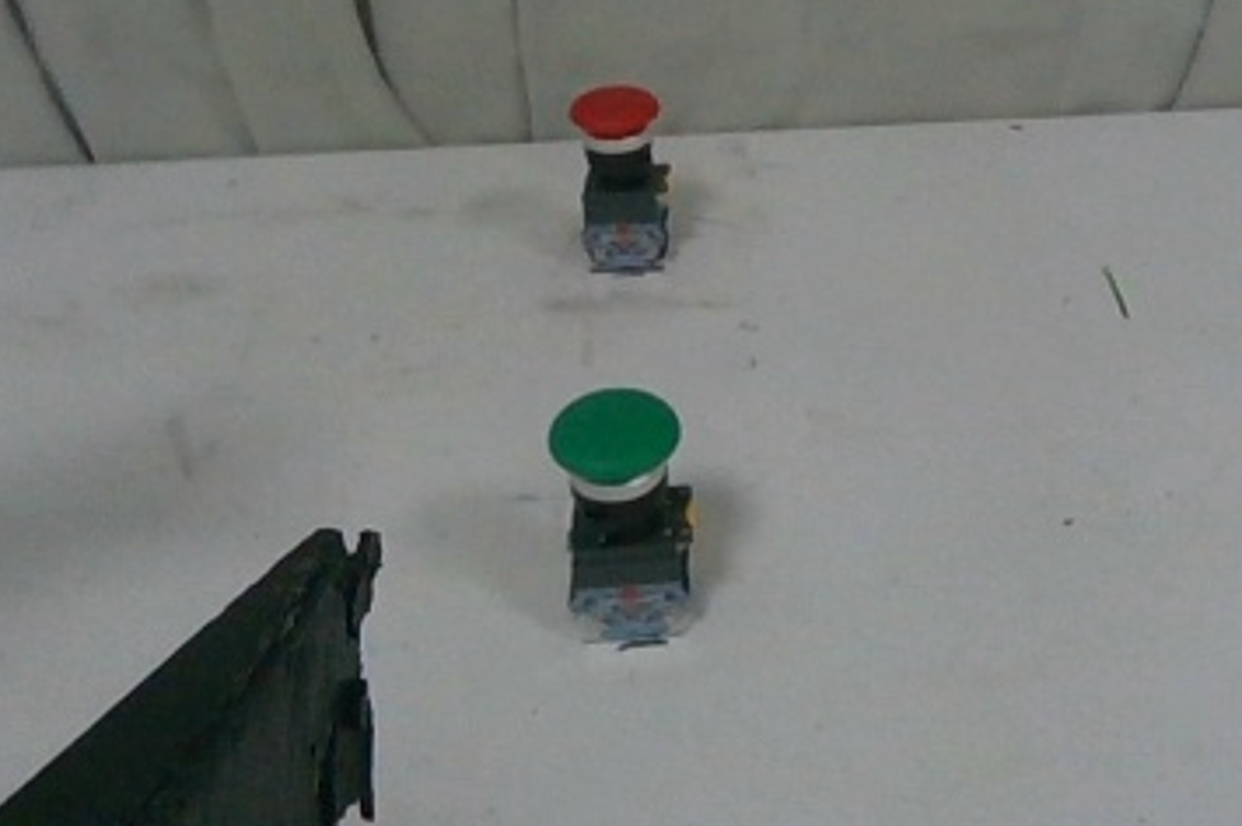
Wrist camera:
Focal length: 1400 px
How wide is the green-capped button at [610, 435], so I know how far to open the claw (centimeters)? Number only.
3.7
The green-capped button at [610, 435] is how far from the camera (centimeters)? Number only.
40.5
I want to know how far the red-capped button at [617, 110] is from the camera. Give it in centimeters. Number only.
58.8
